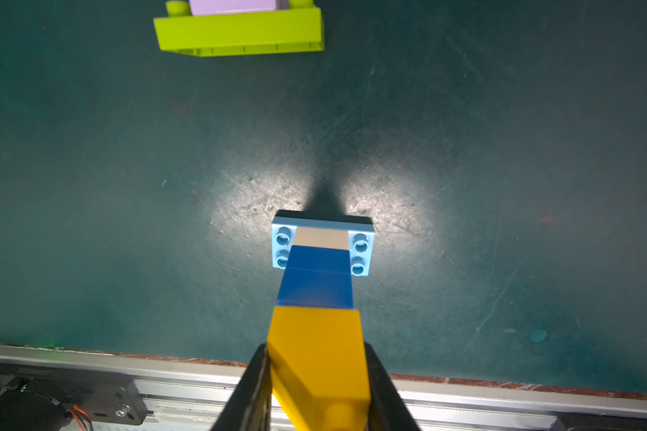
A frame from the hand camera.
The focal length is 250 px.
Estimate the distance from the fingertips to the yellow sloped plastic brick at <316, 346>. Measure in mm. 15
